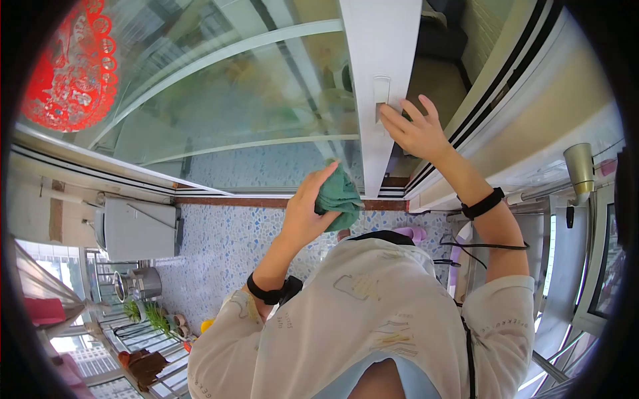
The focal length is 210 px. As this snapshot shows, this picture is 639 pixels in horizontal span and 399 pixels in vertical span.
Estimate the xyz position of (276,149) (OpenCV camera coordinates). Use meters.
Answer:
(-0.349, -0.409, 1.629)

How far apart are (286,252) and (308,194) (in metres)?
0.10

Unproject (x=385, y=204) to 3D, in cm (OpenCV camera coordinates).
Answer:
(46.4, 4.2, 137.2)

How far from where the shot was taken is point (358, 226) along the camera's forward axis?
138.8 cm

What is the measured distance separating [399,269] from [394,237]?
0.373 feet

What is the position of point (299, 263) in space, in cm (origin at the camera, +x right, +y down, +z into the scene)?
(-14.4, 46.6, 142.9)

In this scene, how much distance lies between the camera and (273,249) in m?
0.34

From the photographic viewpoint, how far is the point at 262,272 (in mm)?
334

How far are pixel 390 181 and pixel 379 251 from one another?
118.8cm

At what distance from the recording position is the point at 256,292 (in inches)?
13.48

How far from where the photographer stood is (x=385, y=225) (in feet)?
4.52

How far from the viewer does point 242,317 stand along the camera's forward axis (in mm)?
268

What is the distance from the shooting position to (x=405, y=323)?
0.21 meters

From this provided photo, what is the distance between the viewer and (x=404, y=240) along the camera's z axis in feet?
1.54

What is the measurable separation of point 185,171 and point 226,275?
1090mm

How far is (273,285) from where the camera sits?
1.109 feet

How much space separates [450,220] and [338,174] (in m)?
1.36
